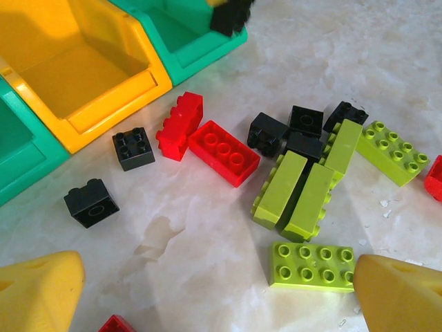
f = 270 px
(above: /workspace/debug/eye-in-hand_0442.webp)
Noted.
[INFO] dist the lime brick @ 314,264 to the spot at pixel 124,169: 186 millimetres
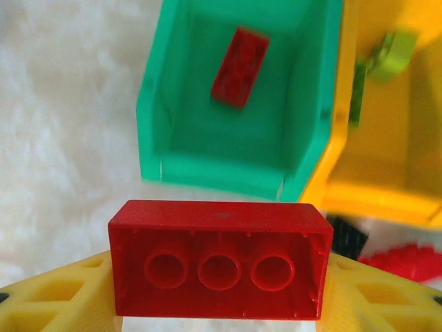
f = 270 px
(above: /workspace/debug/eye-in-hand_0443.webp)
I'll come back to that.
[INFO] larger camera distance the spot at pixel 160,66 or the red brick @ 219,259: the spot at pixel 160,66
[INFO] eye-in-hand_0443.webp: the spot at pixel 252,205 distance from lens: 91 millimetres
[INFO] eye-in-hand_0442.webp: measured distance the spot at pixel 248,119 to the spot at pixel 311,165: 90 millimetres
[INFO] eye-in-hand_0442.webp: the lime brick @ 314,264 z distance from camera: 204 millimetres
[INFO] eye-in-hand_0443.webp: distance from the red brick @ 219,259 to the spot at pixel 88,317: 38 millimetres
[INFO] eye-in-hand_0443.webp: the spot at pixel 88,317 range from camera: 68 millimetres
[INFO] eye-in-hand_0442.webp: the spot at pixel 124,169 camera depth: 259 millimetres
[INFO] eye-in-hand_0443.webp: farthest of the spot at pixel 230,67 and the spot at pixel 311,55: the spot at pixel 230,67
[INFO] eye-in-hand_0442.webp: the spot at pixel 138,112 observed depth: 301 millimetres
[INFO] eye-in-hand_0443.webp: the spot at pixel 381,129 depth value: 254 millimetres
